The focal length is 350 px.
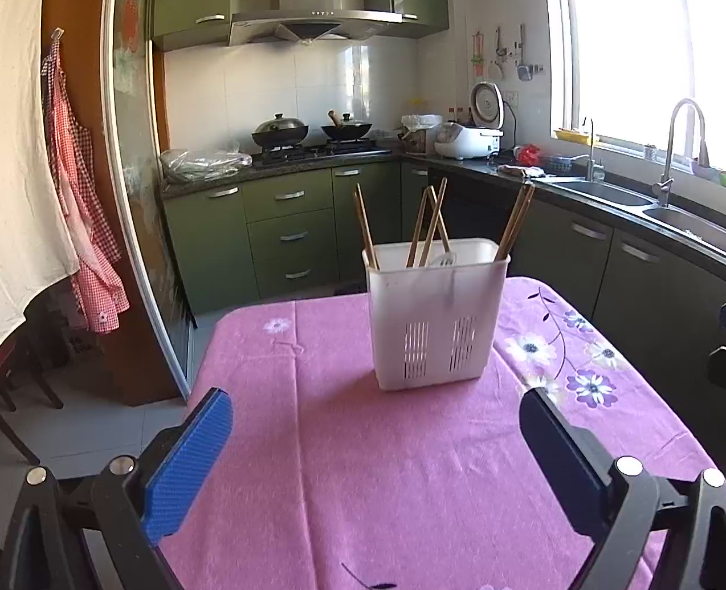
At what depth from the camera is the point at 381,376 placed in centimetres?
38.7

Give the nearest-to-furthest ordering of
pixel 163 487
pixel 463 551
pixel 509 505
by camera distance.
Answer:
pixel 163 487 → pixel 463 551 → pixel 509 505

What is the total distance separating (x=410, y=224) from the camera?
1941 mm

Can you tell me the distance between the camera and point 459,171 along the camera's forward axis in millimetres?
1380

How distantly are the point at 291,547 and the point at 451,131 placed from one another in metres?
1.691

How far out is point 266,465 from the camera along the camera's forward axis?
1.026 ft

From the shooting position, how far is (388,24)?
157.4cm

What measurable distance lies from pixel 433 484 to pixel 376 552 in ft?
0.280

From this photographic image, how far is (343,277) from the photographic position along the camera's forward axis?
6.749 feet

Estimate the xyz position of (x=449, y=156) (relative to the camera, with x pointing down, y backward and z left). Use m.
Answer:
(-0.675, -1.579, -0.416)

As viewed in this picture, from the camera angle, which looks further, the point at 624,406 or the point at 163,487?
the point at 624,406

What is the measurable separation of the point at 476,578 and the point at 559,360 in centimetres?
31.4

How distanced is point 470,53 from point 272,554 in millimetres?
2369

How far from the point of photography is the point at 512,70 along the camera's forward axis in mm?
1504

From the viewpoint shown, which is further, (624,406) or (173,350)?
(173,350)

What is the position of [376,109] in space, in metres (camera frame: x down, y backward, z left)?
(-1.275, -2.172, -0.087)

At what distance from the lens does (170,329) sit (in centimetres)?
132.6

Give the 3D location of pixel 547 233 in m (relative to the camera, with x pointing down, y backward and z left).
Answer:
(-0.205, -1.036, -0.611)

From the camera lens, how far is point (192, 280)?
1709 mm

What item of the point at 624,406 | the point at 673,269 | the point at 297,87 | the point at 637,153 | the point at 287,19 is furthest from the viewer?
the point at 297,87

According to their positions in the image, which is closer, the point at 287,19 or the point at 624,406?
the point at 624,406

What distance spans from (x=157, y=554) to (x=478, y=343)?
373mm

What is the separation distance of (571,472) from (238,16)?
6.455 feet
